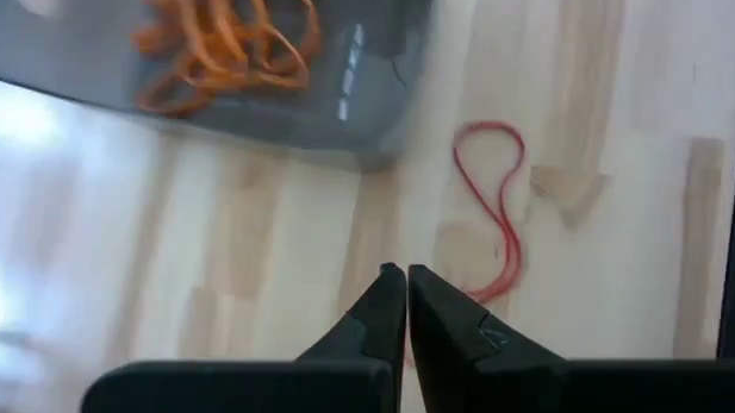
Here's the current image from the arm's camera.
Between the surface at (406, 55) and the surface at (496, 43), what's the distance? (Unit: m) around 0.050 metres
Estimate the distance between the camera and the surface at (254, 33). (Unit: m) around 0.226 metres
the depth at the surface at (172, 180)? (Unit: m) around 0.232 metres
